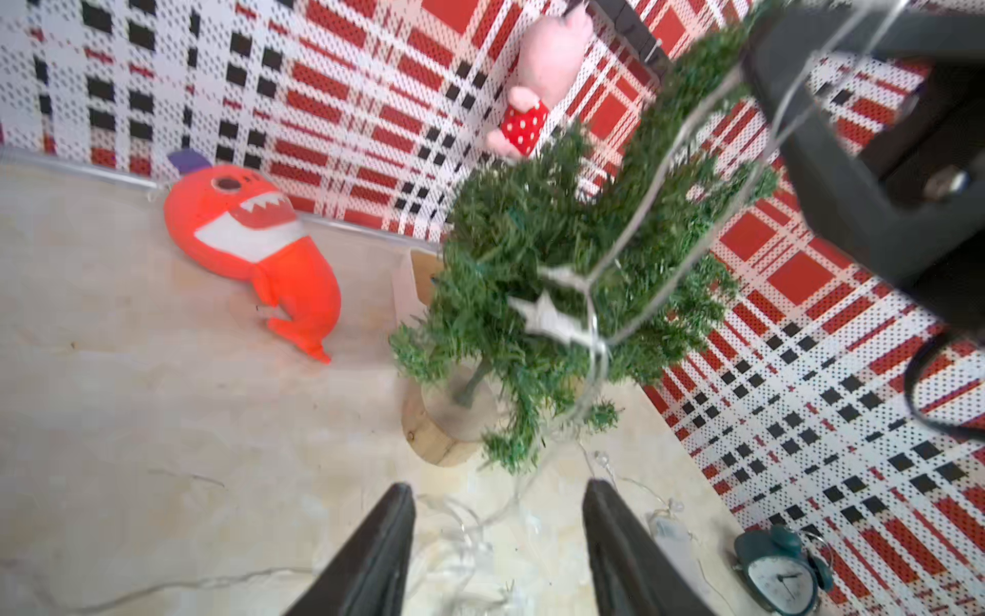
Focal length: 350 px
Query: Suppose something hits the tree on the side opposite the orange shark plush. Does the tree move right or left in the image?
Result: left
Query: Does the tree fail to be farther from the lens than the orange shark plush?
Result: yes
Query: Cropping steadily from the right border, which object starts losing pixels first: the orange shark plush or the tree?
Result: the tree
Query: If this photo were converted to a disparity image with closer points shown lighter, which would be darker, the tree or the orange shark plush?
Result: the orange shark plush
